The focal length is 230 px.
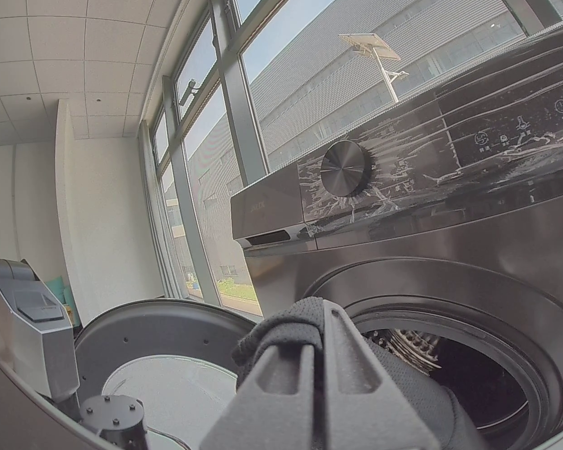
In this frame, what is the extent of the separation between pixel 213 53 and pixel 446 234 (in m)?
2.260

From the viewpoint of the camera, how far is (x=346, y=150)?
229 mm

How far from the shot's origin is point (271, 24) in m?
1.159

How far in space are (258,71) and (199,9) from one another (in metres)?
1.349

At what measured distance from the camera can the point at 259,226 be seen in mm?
381

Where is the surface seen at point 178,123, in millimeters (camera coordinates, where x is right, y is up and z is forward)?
(-1284, 1172, 2569)

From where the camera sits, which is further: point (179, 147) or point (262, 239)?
point (179, 147)

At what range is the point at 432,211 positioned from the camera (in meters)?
0.178

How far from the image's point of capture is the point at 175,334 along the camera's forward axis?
346 millimetres

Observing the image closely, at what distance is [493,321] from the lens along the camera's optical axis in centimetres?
16.4

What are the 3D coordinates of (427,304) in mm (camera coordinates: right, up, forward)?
(147, -89, 215)

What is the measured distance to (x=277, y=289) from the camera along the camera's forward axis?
1.328 feet

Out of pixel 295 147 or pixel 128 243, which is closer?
pixel 295 147

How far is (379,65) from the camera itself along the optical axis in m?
0.736

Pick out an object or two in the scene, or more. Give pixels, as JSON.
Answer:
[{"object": "cloth", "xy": [280, 332]}]

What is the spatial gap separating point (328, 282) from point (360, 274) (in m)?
0.054

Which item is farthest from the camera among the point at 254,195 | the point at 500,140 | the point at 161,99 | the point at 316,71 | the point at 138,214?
the point at 138,214

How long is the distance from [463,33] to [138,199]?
4.195m
